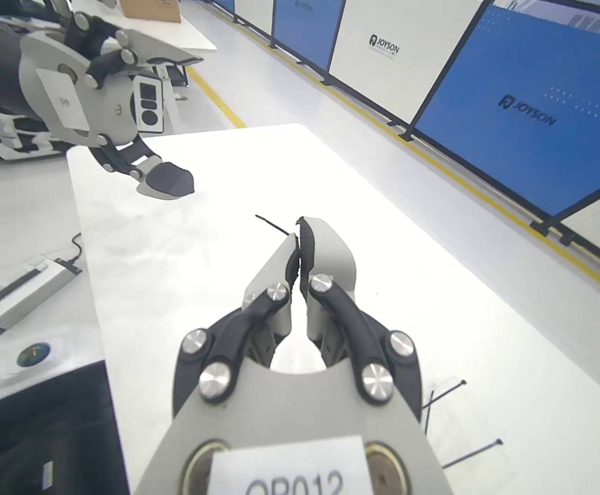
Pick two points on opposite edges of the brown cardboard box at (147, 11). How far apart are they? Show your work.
True size ≈ 26.5 cm
Edge pixels: (123, 11), (179, 11)
Apparent size = 179 − 123 = 56 px
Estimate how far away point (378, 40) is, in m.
1.972
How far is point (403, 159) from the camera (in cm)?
185.2
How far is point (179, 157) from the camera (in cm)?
45.8
